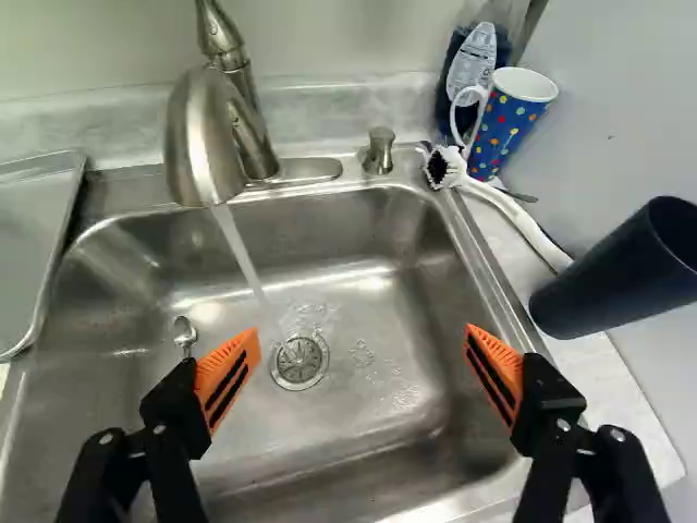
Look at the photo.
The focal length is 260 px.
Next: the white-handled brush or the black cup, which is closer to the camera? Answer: black cup
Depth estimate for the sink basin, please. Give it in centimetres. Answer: 56.7
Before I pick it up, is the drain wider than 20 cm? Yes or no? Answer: no
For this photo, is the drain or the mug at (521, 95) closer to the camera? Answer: mug
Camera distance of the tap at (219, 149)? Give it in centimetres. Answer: 17.4
